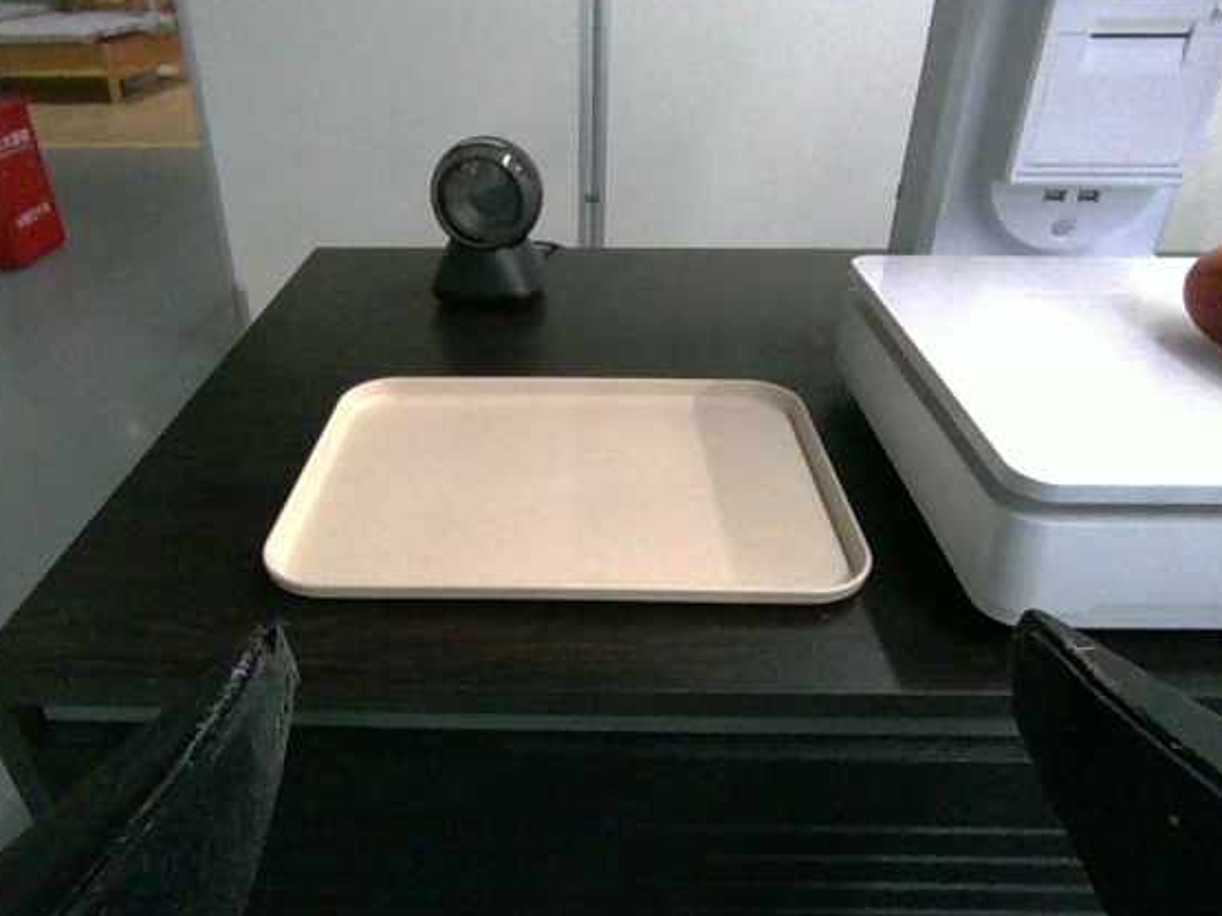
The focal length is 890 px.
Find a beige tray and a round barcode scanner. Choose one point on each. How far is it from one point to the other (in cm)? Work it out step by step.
Beige tray: pixel (463, 485), depth ≈ 51.5 cm
Round barcode scanner: pixel (487, 183), depth ≈ 71.7 cm
Gap in the image plane ≈ 23.7 cm
Depth gap = 71.7 - 51.5 = 20.2 cm
Total distance = √(gap in the image plane² + depth gap²) = √(23.7² + 20.2²) = 31.1 cm
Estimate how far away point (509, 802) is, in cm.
39.9
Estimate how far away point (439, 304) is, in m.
0.76
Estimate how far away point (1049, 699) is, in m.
0.09
